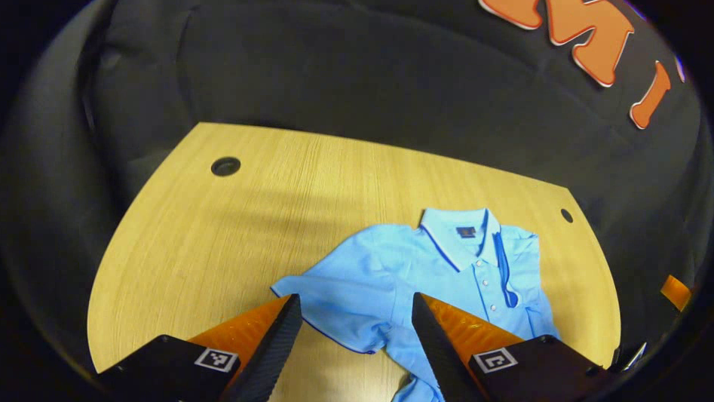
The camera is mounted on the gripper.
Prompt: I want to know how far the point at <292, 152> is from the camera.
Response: 45.9 cm

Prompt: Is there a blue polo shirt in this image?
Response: yes

